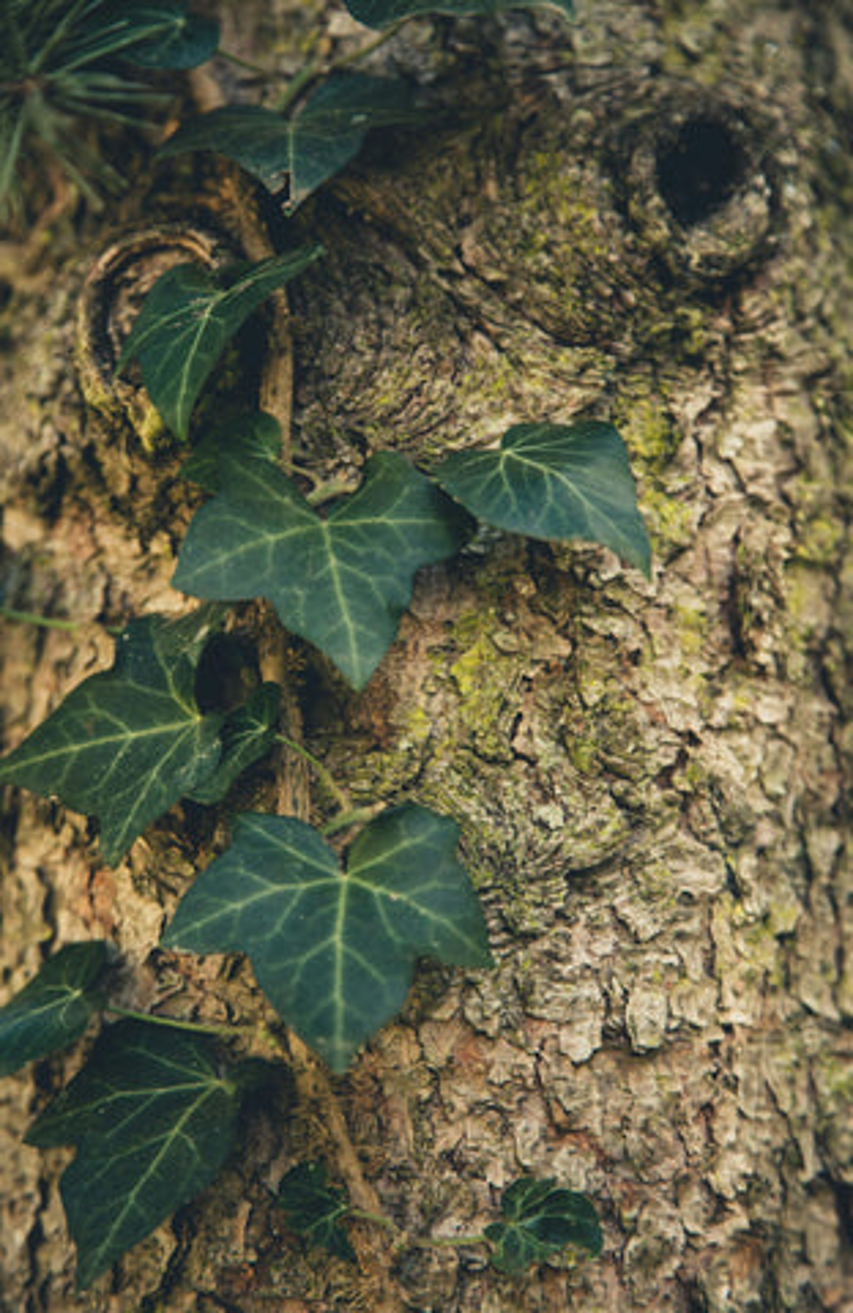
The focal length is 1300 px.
Would the ivy leaf at (337, 917) go between two walls 6.5 centimeters apart? (yes/no) Answer: yes
What would you say the width of the dark hollow knot at (698, 184) is, in centimeters? Round it. Answer: approximately 3 centimeters
What depth does the camera see the ivy leaf at (337, 917) at, in centimeters? Round it. Answer: approximately 22 centimeters
What is the depth value of the ivy stem at (173, 1021), in centimeters? Round it. Answer: approximately 24 centimeters
